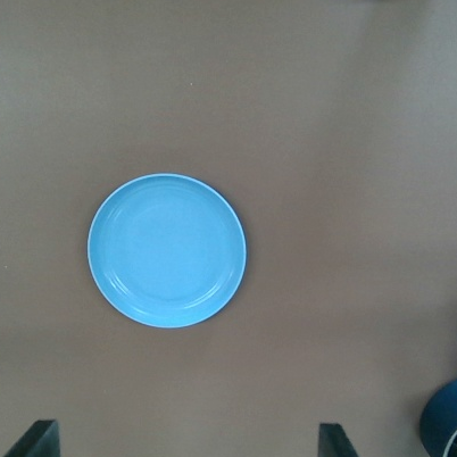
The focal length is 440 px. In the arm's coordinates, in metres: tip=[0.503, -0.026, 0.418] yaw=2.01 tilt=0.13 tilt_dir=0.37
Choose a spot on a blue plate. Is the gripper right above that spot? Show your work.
Blue plate: pixel (167, 249)
Where the gripper would land: (213, 242)
Offset right in the image ≈ -0.059 m
Offset up in the image ≈ -0.009 m
Image right, in the arm's axes = (cos(yaw), sin(yaw)) = (cos(2.01), sin(2.01)) = (-0.425, 0.905)
Image up, in the arm's axes = (-sin(yaw), cos(yaw)) = (-0.905, -0.425)
Move = offset right * image right + offset up * image up = -0.059 * (-0.425, 0.905) + (-0.009) * (-0.905, -0.425) = (0.033, -0.050) m
New position = tip + move = (0.503, -0.026) + (0.033, -0.050) = (0.536, -0.076) m
Length of the move = sqrt(0.033^2 + (-0.050)^2) = 0.060 m
Lined up (within 0.02 m)? 0.060 >= 0.02, so no
